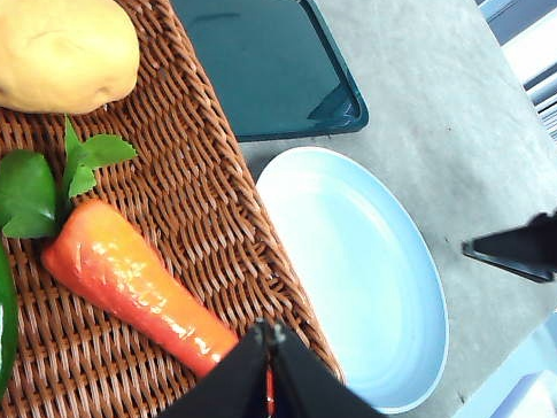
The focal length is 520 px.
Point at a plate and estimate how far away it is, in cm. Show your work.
Position in the image: (354, 278)
Opposite edges: (310, 147), (425, 400)
Size in pixels = sqrt((425 - 310)**2 + (400 - 147)**2) = 278 px
True size ~ 20.2 cm
Distance = focal length * true size / size in pixels = 520 * 20.2 / 278 = 37.8 cm
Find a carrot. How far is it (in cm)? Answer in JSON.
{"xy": [140, 291], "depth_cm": 23.2}
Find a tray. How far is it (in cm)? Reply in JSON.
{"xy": [248, 53], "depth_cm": 44.0}
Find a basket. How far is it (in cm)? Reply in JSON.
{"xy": [182, 187], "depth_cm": 29.3}
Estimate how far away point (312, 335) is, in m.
0.27
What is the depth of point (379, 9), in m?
0.65
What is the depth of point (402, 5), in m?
0.71
